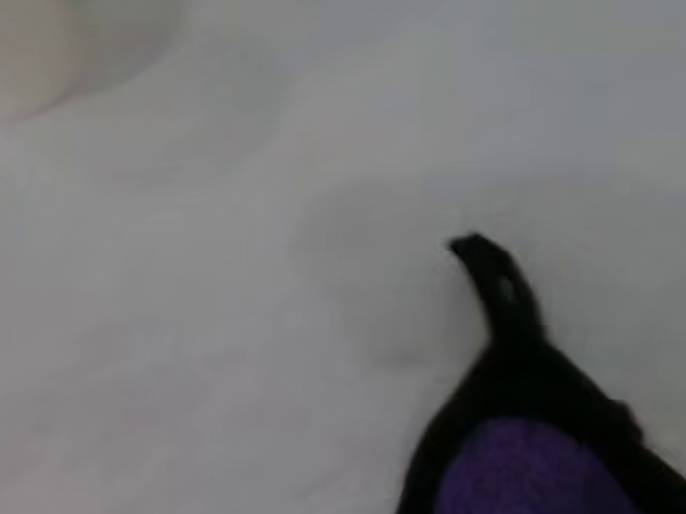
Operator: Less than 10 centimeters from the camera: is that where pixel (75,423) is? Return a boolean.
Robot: False
